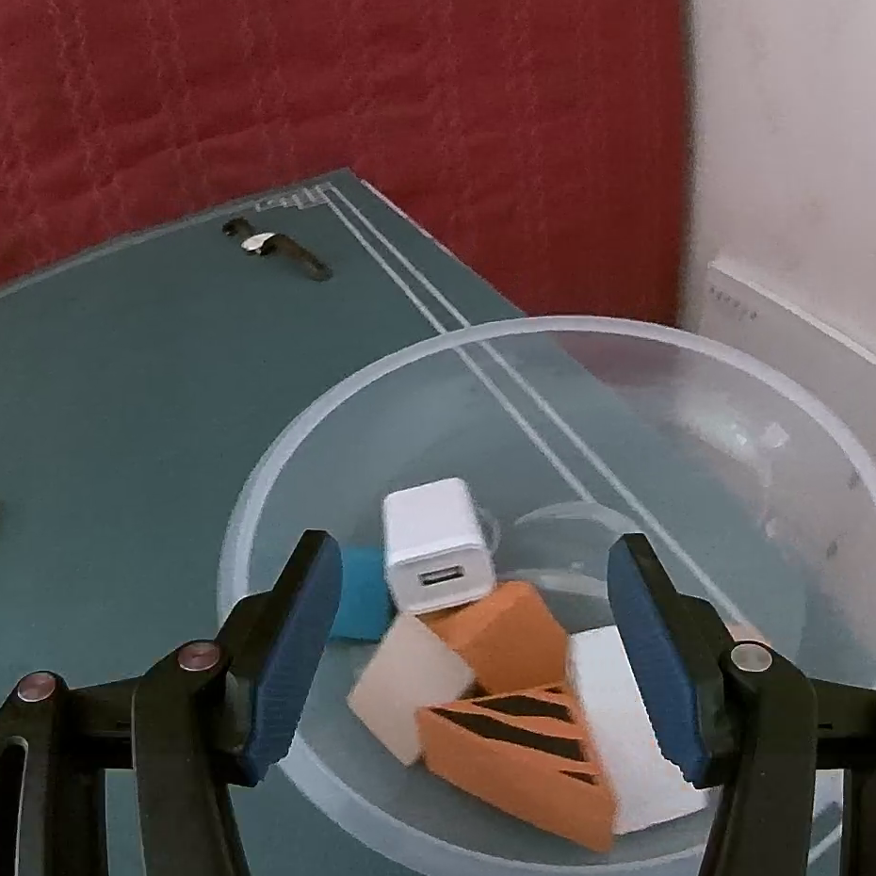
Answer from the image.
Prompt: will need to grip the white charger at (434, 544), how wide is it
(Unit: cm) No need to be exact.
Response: 3

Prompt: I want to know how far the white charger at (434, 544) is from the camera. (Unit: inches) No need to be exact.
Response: 7

